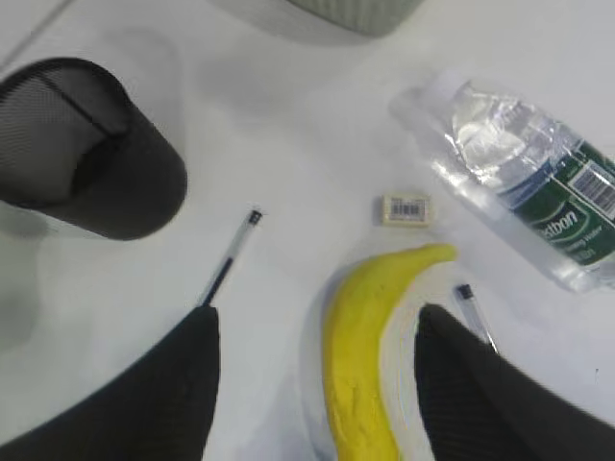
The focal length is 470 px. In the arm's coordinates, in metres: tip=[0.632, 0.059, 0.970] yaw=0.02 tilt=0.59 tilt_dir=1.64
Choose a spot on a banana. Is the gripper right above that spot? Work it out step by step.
Banana: at (370, 346)
Going straight down, the gripper lands at: (322, 329)
Error right in the picture ≈ 0.028 m
Error up in the picture ≈ -0.009 m
Picture right, in the arm's axes = (cos(yaw), sin(yaw)) = (cos(0.02), sin(0.02)) = (1.000, 0.020)
Picture up, in the arm's axes = (-sin(yaw), cos(yaw)) = (-0.020, 1.000)
Move = error right × picture right + error up × picture up = 0.028 × (1.000, 0.020) + (-0.009) × (-0.020, 1.000) = (0.028, -0.008) m
Target = tip + move = (0.632, 0.059) + (0.028, -0.008) = (0.660, 0.051) m
Length of the move = √(0.028² + (-0.008)²) = 0.029 m
Lined up (within 0.02 m)? 0.029 ≥ 0.02, so no
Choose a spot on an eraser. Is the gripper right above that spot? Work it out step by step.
Eraser: at (405, 207)
Going straight down, the gripper lands at: (322, 329)
Error right in the picture ≈ 0.056 m
Error up in the picture ≈ 0.080 m
Picture right, in the arm's axes = (cos(yaw), sin(yaw)) = (cos(0.02), sin(0.02)) = (1.000, 0.020)
Picture up, in the arm's axes = (-sin(yaw), cos(yaw)) = (-0.020, 1.000)
Move = error right × picture right + error up × picture up = 0.056 × (1.000, 0.020) + 0.080 × (-0.020, 1.000) = (0.054, 0.081) m
Target = tip + move = (0.632, 0.059) + (0.054, 0.081) = (0.686, 0.140) m
Length of the move = √(0.054² + 0.081²) = 0.097 m
Lined up (within 0.02 m)? 0.097 ≥ 0.02, so no
